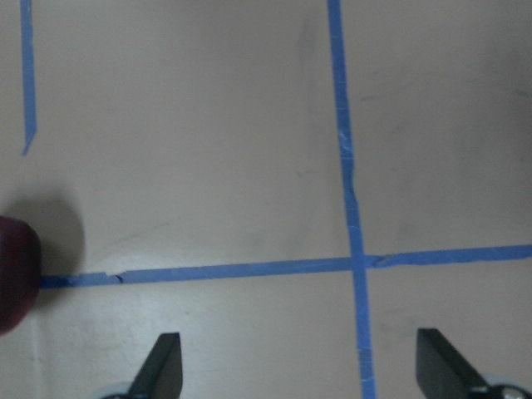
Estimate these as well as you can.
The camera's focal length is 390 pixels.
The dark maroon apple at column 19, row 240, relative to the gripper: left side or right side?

I'm going with left.

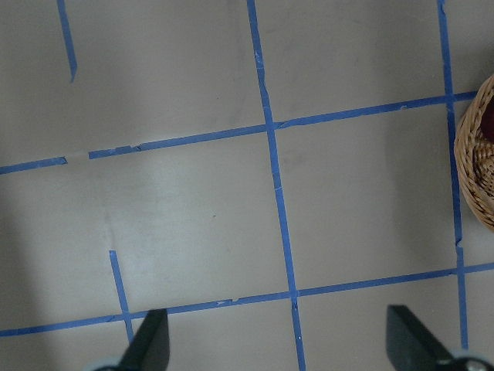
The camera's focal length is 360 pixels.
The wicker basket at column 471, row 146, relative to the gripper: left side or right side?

I'm going with right.

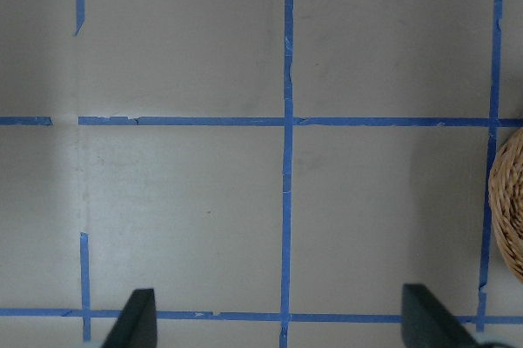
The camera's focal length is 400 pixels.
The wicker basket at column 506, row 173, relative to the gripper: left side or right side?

I'm going with right.

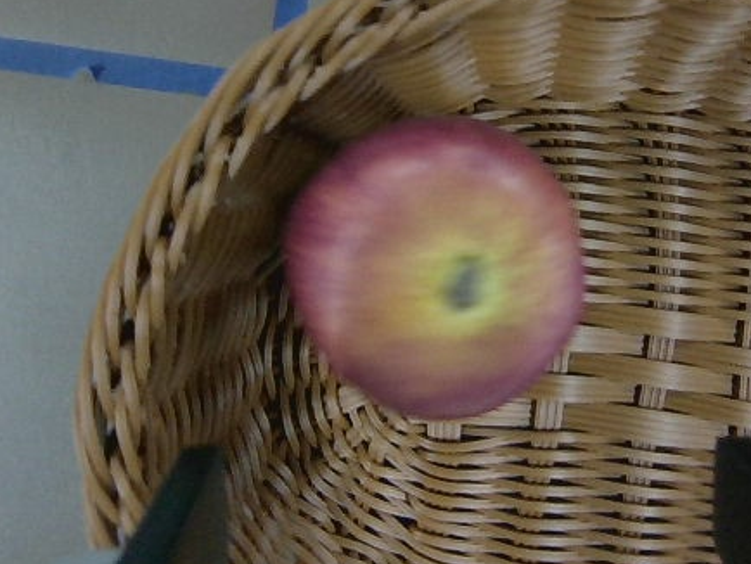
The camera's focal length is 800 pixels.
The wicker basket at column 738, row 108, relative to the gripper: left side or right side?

I'm going with right.

